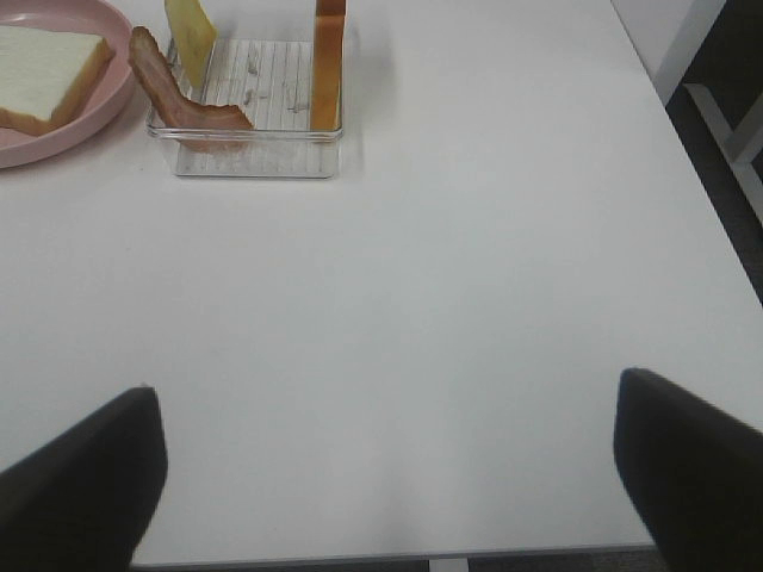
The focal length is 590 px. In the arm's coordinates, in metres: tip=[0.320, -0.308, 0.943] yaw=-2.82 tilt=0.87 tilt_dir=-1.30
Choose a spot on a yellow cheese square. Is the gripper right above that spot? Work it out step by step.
Yellow cheese square: pixel (192, 29)
Going straight down, the gripper lands at: (346, 527)
Gap right in the image: about -0.129 m
Gap up in the image: about 0.368 m
Image right, in the arm's axes = (cos(yaw), sin(yaw)) = (cos(-2.82), sin(-2.82)) = (-0.949, -0.316)
Image up, in the arm's axes = (-sin(yaw), cos(yaw)) = (0.316, -0.949)
Move = gap right * image right + gap up * image up = -0.129 * (-0.949, -0.316) + 0.368 * (0.316, -0.949) = (0.239, -0.308) m
New position = tip + move = (0.320, -0.308) + (0.239, -0.308) = (0.559, -0.616) m
Length of the move = sqrt(0.239^2 + (-0.308)^2) = 0.390 m
Lined up (within 0.02 m)? 0.390 >= 0.02, so no
